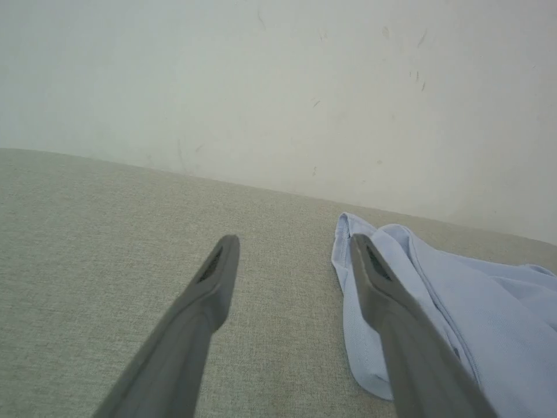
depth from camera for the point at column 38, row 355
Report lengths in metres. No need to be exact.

0.18 m.

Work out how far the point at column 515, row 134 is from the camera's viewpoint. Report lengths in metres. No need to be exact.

0.53 m.

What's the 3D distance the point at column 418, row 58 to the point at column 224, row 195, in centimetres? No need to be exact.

40 cm.

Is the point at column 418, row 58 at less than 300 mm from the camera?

No.

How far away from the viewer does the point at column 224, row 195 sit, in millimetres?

395 mm.

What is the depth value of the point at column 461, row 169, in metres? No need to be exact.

0.58 m.

